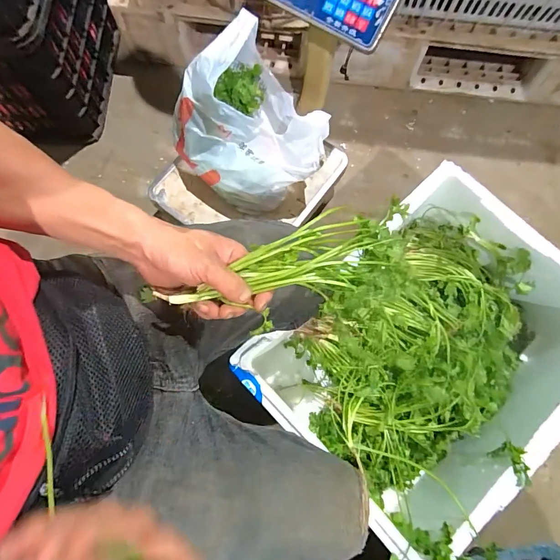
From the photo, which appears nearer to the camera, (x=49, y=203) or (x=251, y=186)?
(x=49, y=203)

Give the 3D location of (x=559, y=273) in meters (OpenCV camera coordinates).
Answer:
(0.464, -0.011, 0.606)

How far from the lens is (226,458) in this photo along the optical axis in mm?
405

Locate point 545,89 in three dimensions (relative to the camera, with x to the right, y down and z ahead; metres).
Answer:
(0.651, -0.467, 0.895)

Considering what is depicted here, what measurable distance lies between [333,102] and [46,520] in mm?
947

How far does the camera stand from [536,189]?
2.908ft

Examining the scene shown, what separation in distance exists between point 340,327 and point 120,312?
41.2cm

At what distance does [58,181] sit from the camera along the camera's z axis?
0.35 m

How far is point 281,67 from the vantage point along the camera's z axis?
3.061 ft

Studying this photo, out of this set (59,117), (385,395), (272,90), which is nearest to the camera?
(385,395)

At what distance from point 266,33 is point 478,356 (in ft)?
2.98

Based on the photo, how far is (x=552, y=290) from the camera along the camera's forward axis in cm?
63.9

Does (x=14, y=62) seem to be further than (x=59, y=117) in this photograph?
No

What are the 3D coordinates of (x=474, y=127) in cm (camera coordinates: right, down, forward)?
(48.6, -38.2, 91.3)

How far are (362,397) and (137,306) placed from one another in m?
0.41

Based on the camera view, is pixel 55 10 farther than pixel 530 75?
No

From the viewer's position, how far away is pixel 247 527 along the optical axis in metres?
0.36

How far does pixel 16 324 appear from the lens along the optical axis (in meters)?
0.29

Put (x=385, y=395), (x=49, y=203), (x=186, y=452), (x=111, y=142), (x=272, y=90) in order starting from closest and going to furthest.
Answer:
(x=49, y=203) → (x=186, y=452) → (x=385, y=395) → (x=272, y=90) → (x=111, y=142)

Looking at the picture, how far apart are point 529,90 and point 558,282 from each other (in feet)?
1.92

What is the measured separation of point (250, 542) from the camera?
0.36m

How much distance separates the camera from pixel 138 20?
2.757 feet

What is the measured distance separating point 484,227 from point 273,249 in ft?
1.61
